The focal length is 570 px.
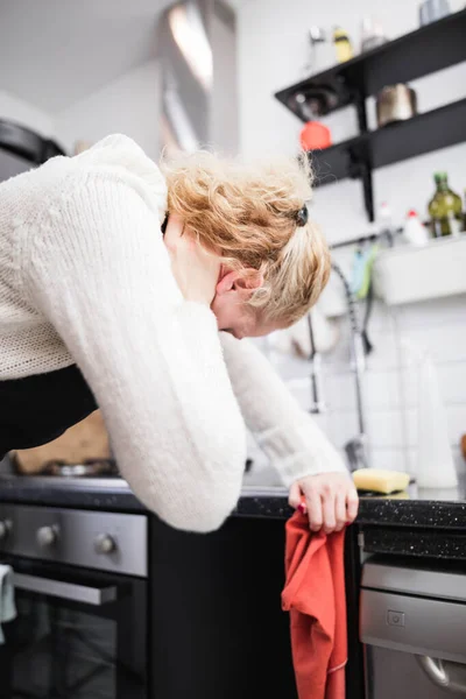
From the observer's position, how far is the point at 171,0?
7.16 ft

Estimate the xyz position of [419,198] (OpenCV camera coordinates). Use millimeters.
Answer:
(534, -431, 1631)

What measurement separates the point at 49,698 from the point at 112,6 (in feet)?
7.49

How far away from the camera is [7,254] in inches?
23.0

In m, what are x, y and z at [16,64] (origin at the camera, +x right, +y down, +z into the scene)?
(-0.95, -1.25, 2.51)

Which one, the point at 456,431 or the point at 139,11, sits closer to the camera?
the point at 456,431

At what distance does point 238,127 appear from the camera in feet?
6.86

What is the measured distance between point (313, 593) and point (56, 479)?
69cm

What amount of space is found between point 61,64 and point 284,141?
1208mm

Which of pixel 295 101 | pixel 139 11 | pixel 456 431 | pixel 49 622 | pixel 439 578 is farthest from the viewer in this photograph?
pixel 139 11

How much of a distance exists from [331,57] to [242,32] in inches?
20.4

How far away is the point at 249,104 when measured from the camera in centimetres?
209

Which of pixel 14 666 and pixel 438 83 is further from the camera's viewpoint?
pixel 438 83

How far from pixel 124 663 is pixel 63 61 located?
2.39 meters

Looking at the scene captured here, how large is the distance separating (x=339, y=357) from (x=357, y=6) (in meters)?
1.17

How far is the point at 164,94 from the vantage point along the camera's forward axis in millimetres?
2135

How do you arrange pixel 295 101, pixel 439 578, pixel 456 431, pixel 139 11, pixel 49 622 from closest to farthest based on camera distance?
1. pixel 439 578
2. pixel 49 622
3. pixel 456 431
4. pixel 295 101
5. pixel 139 11

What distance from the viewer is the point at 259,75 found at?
2.09 m

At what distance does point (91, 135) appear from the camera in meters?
2.69

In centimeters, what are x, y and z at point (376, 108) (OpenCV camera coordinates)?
(41, -68, 162)

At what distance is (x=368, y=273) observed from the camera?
1595mm

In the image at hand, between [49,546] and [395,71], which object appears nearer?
[49,546]

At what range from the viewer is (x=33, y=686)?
123 cm
